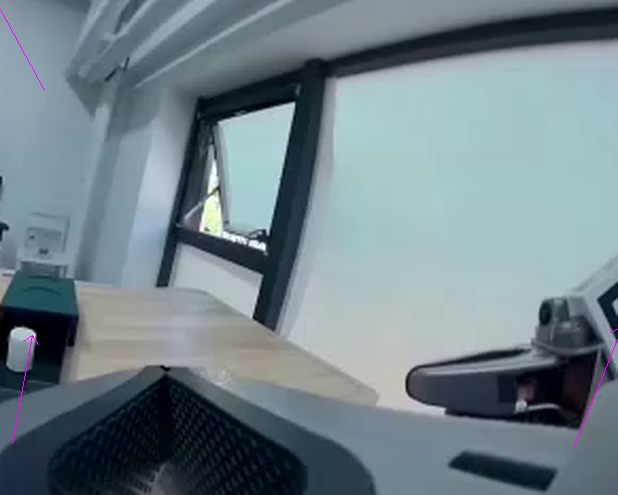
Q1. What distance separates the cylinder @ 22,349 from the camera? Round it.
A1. 13 inches

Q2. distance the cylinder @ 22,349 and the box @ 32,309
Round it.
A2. 5 inches

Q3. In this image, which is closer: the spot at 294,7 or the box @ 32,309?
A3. the box @ 32,309

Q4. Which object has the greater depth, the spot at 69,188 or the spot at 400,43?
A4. the spot at 69,188

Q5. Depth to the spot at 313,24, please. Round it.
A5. 42 inches

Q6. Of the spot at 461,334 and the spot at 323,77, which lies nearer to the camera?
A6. the spot at 461,334

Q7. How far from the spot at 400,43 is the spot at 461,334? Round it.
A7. 39 inches

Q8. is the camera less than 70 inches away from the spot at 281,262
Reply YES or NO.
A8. YES

